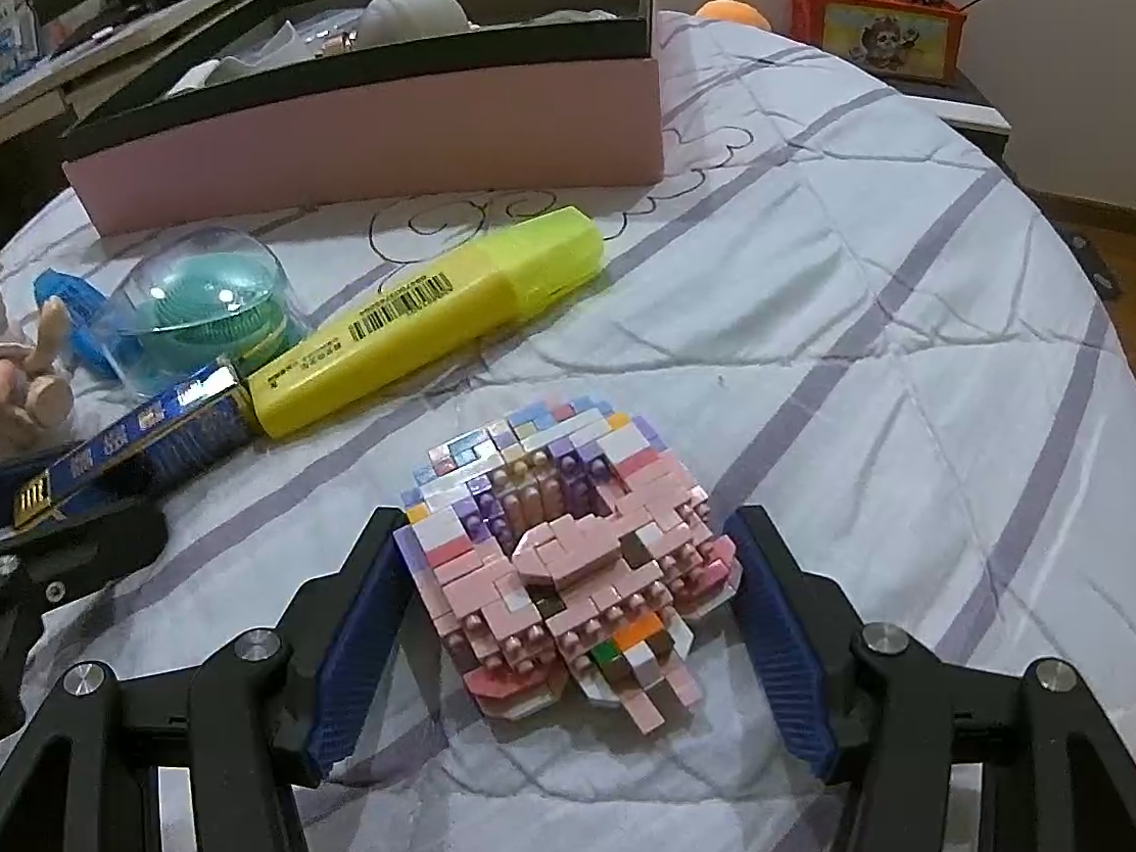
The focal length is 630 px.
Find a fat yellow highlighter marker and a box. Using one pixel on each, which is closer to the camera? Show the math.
Fat yellow highlighter marker: at (501, 278), depth ≈ 15.9 cm
Box: at (517, 103), depth ≈ 19.4 cm
Compare the depths: 15.9 < 19.4
Closer: fat yellow highlighter marker
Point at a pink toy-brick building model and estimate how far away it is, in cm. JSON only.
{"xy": [557, 546], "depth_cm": 9.3}
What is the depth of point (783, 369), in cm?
14.2
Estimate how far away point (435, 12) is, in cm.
19.9
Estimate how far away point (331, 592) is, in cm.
8.6
